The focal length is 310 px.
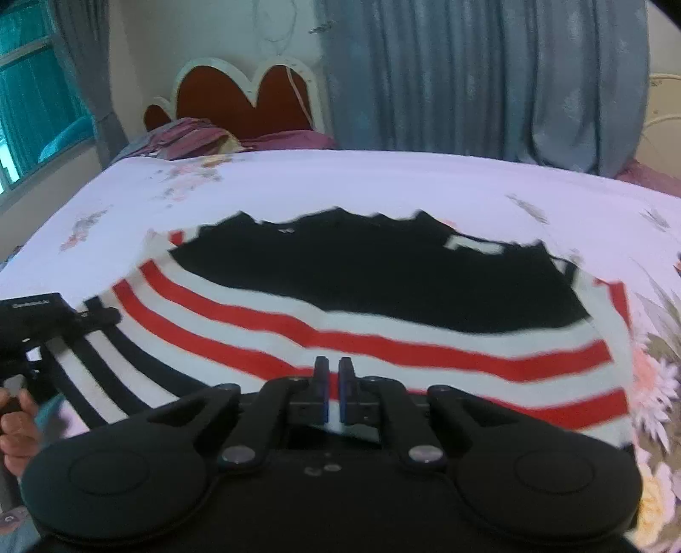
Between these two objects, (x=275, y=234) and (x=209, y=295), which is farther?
(x=275, y=234)

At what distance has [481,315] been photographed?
203 mm

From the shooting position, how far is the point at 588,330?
171 millimetres

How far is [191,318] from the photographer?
24.3 cm

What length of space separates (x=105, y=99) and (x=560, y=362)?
7.952 feet

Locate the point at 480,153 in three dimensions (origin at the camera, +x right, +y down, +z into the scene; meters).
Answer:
(0.651, -0.614, 1.235)

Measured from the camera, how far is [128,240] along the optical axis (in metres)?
0.373

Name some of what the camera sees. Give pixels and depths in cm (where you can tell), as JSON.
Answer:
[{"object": "bed", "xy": [383, 182], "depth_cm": 37.8}, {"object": "window", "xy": [38, 98]}, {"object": "knit sweater", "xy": [383, 297], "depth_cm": 23.3}, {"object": "red scalloped headboard", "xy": [255, 101], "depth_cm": 145.5}]

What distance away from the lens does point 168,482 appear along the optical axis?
4.4 centimetres

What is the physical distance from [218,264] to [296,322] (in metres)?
0.116

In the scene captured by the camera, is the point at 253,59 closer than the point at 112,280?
No

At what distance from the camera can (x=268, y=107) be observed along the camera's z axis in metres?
1.459

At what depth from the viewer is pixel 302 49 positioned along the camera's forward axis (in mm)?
1207

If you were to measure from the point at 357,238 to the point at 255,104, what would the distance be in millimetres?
1575

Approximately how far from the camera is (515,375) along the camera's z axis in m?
0.163

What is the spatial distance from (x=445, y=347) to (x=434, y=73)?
53.05 inches

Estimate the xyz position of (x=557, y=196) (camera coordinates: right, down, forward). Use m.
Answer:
(0.276, -0.116, 0.315)

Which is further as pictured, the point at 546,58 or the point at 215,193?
the point at 546,58
